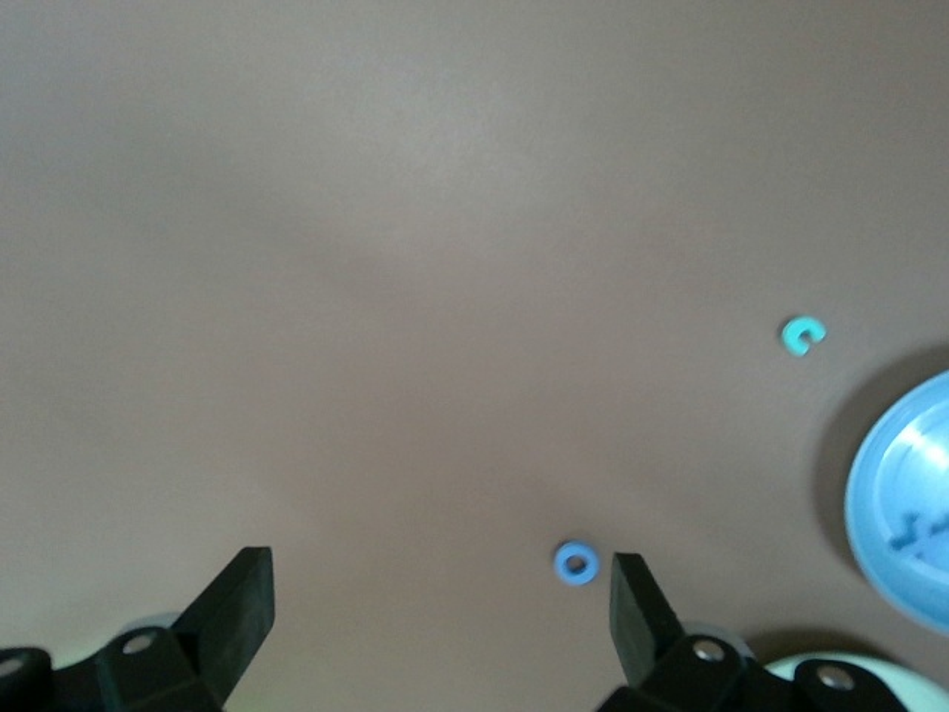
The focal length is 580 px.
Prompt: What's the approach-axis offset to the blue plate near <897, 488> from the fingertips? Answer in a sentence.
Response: The forward offset of the blue plate near <897, 488> from the gripper's fingertips along the tool axis is 0.237m.

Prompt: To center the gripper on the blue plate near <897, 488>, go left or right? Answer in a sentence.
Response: Relative to my fingers, the blue plate near <897, 488> is on my right.

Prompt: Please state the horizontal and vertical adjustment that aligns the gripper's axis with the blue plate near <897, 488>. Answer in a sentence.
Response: In gripper coordinates, pointing the fingers straight at the blue plate near <897, 488> calls for a shift of 0.307m right and 0.048m down.

